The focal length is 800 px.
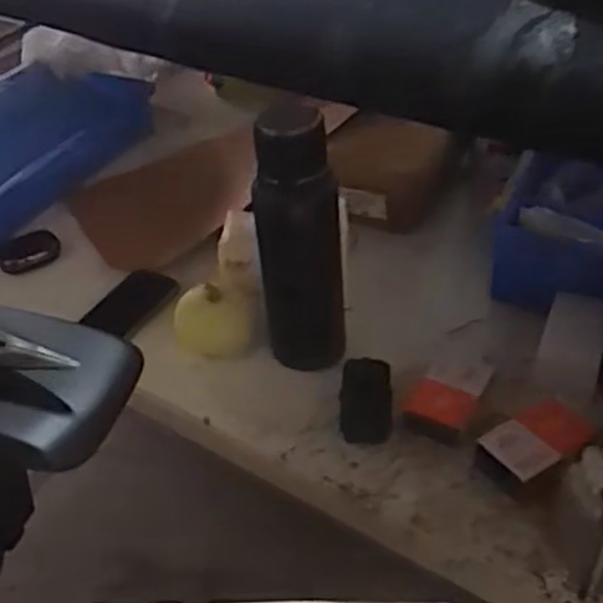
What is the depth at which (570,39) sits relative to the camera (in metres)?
0.310

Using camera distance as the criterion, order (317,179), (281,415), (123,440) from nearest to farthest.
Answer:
(317,179), (281,415), (123,440)

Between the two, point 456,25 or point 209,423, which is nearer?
point 456,25

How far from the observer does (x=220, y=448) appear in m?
0.849

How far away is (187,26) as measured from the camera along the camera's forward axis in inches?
15.72

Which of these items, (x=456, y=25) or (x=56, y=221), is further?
(x=56, y=221)

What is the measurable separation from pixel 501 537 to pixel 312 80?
505 millimetres

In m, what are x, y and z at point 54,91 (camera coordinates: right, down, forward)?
(-0.400, -0.339, 1.281)

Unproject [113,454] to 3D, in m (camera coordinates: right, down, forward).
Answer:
(-0.224, 0.183, 0.938)

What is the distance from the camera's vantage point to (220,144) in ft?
4.196

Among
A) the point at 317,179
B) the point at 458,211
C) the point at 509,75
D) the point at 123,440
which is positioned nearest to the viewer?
the point at 509,75

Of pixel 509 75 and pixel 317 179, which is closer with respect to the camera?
pixel 509 75

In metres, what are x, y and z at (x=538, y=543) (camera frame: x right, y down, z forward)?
(0.211, 0.217, 0.718)

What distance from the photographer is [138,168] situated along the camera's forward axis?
124.5 cm

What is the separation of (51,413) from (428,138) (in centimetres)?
78.1

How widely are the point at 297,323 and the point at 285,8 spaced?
524mm

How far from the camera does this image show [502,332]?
91.9 centimetres

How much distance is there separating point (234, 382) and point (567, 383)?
0.351 m

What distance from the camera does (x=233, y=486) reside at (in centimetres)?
91.6

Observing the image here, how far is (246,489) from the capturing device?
914 millimetres

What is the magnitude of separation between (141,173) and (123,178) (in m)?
0.028

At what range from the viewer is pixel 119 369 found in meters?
0.399

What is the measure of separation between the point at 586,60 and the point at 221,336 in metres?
0.631
